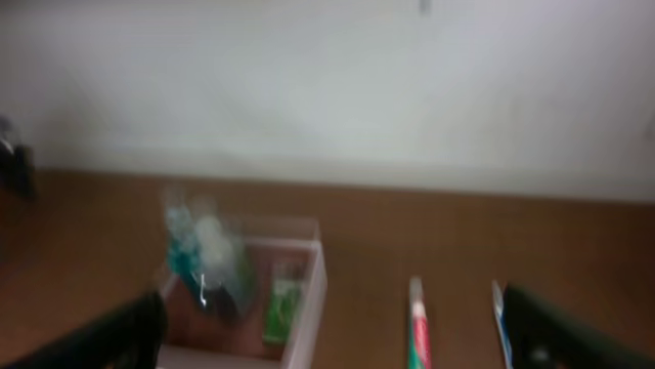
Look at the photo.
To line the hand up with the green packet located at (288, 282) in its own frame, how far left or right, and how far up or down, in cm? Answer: left by 5.6 and down by 26.7
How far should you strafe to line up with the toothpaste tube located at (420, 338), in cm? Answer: right by 11.7
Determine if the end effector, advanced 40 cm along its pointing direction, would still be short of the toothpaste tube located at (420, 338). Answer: No
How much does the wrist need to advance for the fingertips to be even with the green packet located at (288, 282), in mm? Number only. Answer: 315
